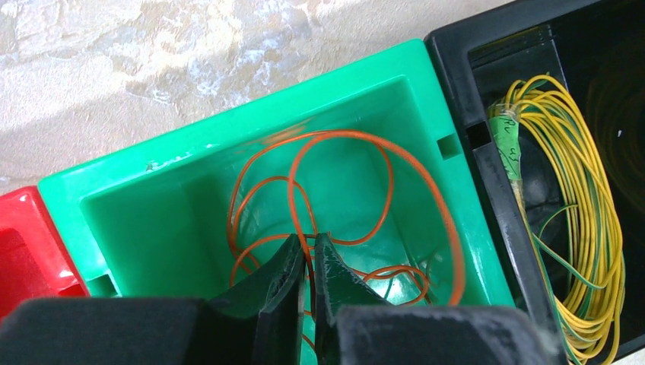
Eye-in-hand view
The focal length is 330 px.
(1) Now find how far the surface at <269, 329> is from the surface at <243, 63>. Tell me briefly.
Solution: Close to 14.5 cm.
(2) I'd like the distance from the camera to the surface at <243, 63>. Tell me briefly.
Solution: Depth: 17.0 cm.
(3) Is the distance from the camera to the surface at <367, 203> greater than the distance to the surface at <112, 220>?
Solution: Yes.
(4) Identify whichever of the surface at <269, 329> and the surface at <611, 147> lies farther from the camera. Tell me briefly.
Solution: The surface at <611, 147>, I'd say.
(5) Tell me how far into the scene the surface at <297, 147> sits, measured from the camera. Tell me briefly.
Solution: Roughly 16.8 cm from the viewpoint.
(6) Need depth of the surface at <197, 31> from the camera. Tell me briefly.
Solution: Somewhere near 16.7 cm.
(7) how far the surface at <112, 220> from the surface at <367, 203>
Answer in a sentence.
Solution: That's roughly 11.5 cm.
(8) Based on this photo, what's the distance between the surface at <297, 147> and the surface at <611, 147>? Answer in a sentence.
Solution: They're about 17.2 cm apart.
